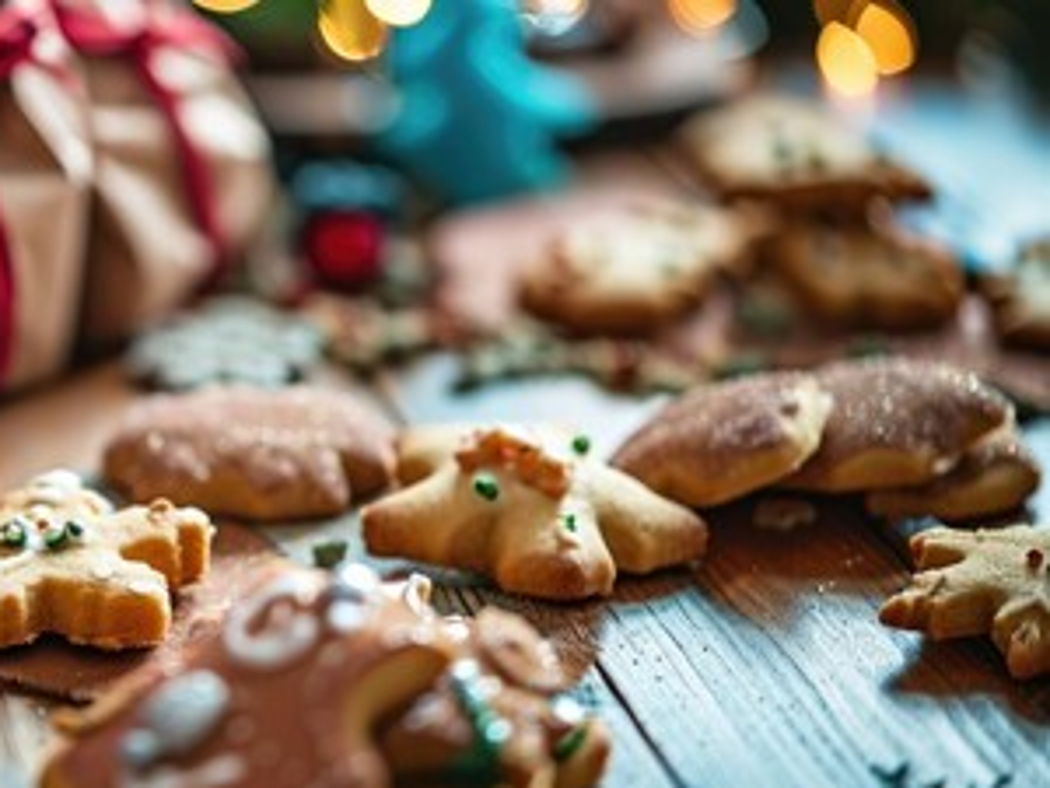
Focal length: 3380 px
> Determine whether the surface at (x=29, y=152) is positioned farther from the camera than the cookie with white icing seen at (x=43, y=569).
Yes
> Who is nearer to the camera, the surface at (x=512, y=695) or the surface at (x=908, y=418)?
The surface at (x=512, y=695)
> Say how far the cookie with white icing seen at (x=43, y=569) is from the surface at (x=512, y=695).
97 millimetres
